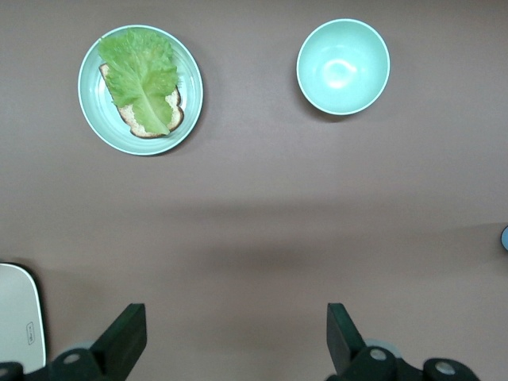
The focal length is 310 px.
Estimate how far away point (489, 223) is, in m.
0.528
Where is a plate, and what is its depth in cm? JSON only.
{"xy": [101, 114], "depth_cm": 50.1}
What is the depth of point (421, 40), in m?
0.486
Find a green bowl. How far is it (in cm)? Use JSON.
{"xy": [343, 63], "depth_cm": 48.0}
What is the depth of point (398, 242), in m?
0.536
